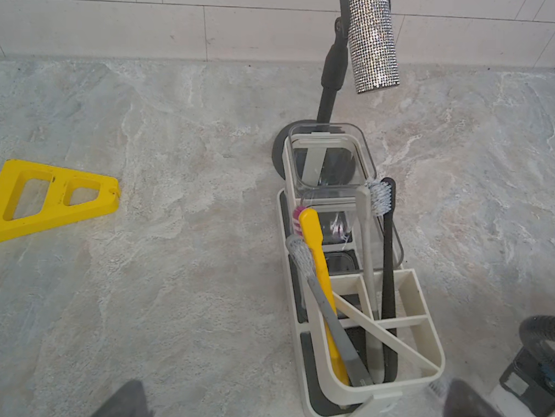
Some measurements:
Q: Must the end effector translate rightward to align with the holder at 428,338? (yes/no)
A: Yes
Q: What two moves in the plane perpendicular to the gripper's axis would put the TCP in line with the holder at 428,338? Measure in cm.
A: Right 8.9 cm, down 11.2 cm.
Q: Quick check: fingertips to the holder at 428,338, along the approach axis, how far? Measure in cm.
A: 11.5 cm.
